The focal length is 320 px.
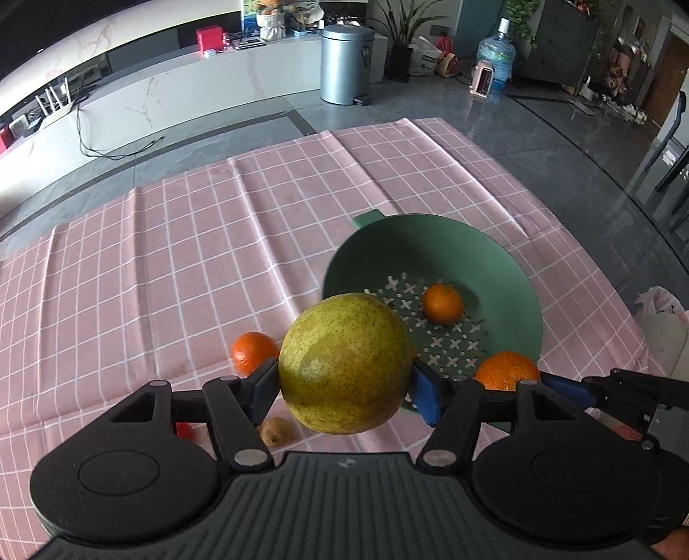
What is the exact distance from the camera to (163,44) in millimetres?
1061

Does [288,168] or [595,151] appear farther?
[595,151]

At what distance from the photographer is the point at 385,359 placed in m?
0.12

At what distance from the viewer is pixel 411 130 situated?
1.767 feet

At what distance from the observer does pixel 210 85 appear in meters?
1.19

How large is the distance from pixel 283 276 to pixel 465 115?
1.61 metres

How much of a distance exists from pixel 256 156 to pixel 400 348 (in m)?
0.45

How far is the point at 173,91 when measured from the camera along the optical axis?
3.660ft

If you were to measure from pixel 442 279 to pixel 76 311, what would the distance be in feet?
1.47

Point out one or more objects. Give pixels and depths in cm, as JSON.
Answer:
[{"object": "pink checked tablecloth", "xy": [172, 267], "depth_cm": 34.3}, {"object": "large yellow-green pear", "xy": [345, 362], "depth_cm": 11.4}]

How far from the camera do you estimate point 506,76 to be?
5.563 feet

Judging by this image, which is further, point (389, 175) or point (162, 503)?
point (389, 175)

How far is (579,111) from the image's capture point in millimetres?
1996

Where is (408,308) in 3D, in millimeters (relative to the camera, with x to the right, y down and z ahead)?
(66, 22, 333)

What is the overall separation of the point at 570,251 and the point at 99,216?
732 millimetres

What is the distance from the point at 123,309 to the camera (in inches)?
12.09

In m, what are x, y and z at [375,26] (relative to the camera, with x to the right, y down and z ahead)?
(0.176, -1.544, 1.427)

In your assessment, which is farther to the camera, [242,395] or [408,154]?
[408,154]
